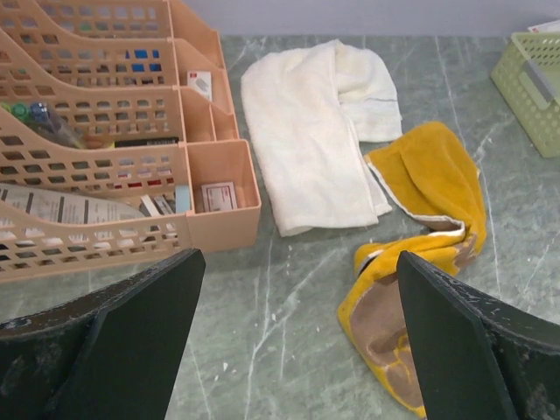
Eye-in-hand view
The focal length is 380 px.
The surface at (47, 213) and the surface at (106, 61) differ in depth, and the closer of them is the surface at (47, 213).
Measured point to point, the surface at (416, 297) and the surface at (156, 91) are 38.6 cm apart.
The surface at (156, 91) has a depth from the camera of 42.3 cm.
Taking depth into account, the surface at (265, 241) and the surface at (47, 213) are 21.8 cm apart.
In camera coordinates, the surface at (5, 285) has a depth of 39.0 cm.
